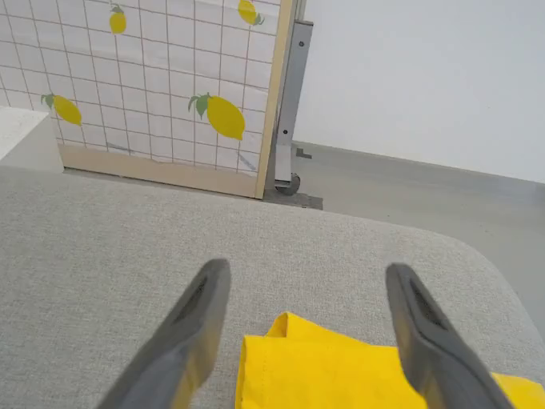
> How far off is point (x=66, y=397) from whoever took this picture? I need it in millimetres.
226
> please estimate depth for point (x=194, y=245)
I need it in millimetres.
343
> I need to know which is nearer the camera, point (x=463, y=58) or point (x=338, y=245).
point (x=338, y=245)
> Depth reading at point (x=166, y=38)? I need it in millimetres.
761
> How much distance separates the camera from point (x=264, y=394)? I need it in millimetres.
211
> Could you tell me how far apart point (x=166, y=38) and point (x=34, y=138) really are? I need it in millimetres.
341
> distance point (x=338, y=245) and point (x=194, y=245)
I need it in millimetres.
135
